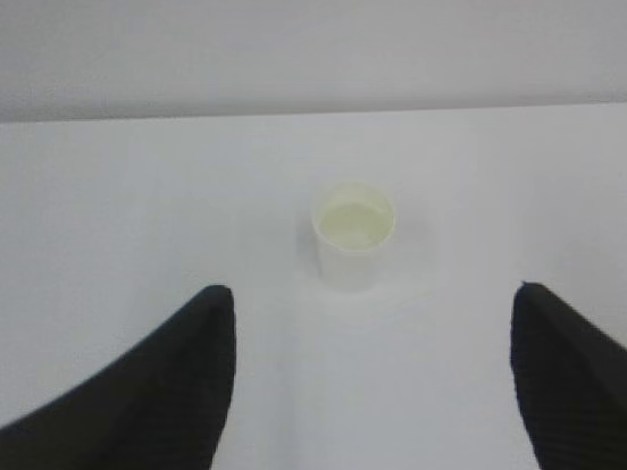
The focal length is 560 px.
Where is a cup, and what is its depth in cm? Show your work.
Location: (354, 215)
Edge pixels: (353, 182), (353, 290)
Size in the image = 290 - 182 = 108 px
True size ≈ 9.6 cm
Depth = focal length * true size / size in the image = 560 * 9.6 / 108 = 49.8 cm
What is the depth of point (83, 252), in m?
0.51
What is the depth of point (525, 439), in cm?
42.9
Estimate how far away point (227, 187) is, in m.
0.57
